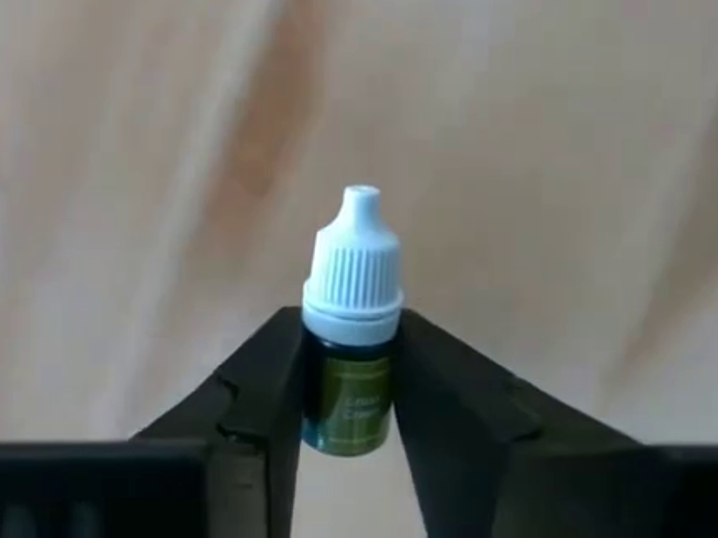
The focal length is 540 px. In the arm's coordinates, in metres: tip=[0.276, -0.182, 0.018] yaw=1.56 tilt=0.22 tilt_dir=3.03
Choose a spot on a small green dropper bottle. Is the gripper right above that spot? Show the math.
Small green dropper bottle: pixel (350, 392)
Going straight down, the gripper lands at: (355, 337)
Error right in the image ≈ -0.003 m
Error up in the image ≈ -0.005 m
Image right, in the arm's axes = (cos(yaw), sin(yaw)) = (cos(1.56), sin(1.56)) = (0.011, 1.000)
Image up, in the arm's axes = (-sin(yaw), cos(yaw)) = (-1.000, 0.011)
Move = error right · image right + error up · image up = -0.003 · (0.011, 1.000) + (-0.005) · (-1.000, 0.011) = (0.005, -0.003) m
Target = tip + move = (0.276, -0.182) + (0.005, -0.003) = (0.281, -0.185) m
Length of the move = √(0.005² + (-0.003)²) = 0.006 m
Lined up (within 0.02 m)? 0.006 < 0.02, so yes
